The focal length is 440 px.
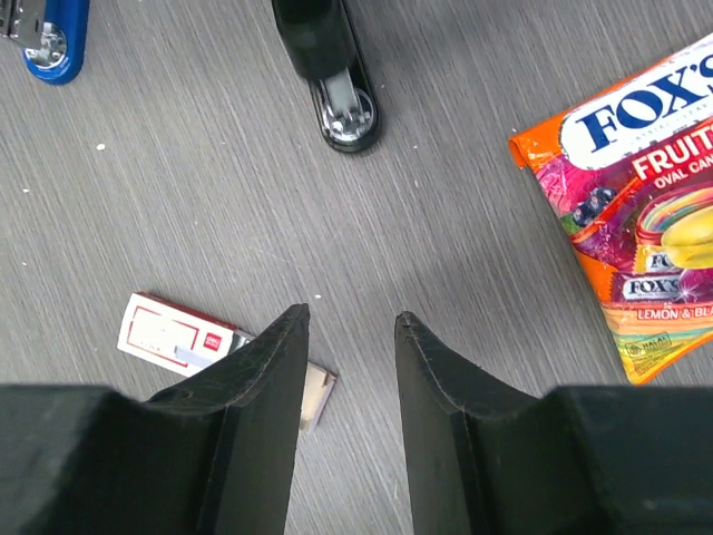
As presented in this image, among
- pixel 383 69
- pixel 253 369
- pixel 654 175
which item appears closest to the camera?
pixel 253 369

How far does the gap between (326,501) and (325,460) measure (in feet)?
0.088

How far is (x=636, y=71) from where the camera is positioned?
245mm

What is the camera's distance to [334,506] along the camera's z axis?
0.915ft

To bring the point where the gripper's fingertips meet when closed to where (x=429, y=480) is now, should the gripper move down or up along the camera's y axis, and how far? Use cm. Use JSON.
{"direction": "down", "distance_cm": 2.0}

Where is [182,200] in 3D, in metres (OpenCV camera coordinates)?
(-0.113, -0.043, 0.279)

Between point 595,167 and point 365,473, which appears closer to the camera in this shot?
point 595,167

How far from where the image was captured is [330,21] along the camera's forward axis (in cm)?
18.3

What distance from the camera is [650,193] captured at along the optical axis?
0.729 feet

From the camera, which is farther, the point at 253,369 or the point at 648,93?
the point at 648,93

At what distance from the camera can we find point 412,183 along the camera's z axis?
262mm

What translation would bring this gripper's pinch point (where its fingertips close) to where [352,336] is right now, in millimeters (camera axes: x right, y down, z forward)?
(-1, 25, 122)

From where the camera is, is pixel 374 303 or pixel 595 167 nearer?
pixel 595 167

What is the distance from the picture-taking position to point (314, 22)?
0.591 feet

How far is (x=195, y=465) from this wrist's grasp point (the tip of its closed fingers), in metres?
0.097

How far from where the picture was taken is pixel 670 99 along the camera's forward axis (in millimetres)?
219

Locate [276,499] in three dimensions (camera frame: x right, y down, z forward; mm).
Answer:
(-18, 51, 95)

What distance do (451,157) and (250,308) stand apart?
155 mm

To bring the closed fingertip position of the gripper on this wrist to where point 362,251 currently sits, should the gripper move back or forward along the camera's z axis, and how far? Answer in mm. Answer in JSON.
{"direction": "forward", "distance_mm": 119}

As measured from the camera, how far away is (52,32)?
271 millimetres

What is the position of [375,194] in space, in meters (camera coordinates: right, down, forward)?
(0.011, -0.044, 0.265)

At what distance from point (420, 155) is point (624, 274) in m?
0.129

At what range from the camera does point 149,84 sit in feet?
0.909

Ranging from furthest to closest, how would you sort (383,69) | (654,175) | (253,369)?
(383,69)
(654,175)
(253,369)

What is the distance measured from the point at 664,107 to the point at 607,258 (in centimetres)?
8.1

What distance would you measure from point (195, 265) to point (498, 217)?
0.191 metres

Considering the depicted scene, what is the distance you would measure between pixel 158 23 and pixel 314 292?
0.197 m
